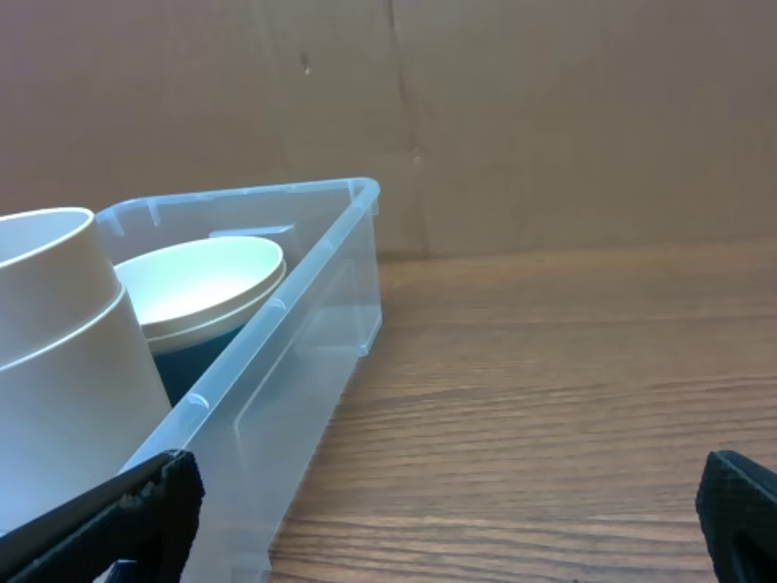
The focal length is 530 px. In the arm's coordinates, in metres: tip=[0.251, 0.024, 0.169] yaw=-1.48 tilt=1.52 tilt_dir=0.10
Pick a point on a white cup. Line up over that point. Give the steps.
White cup: pixel (42, 423)
Spot straight below the gripper: below the image
Offset right in the image ≈ -0.143 m
Offset up in the image ≈ 0.069 m
Image right, in the arm's axes = (cos(yaw), sin(yaw)) = (cos(-1.48), sin(-1.48)) = (0.091, -0.996)
Image up, in the arm's axes = (-sin(yaw), cos(yaw)) = (0.996, 0.091)
Move = offset right × image right + offset up × image up = -0.143 × (0.091, -0.996) + 0.069 × (0.996, 0.091) = (0.056, 0.149) m
Target = tip + move = (0.251, 0.024) + (0.056, 0.149) = (0.307, 0.173) m
Distance to move = √(0.056² + 0.149²) = 0.159 m
Lined up already (within 0.02 m)? 0.159 ≥ 0.02, so no
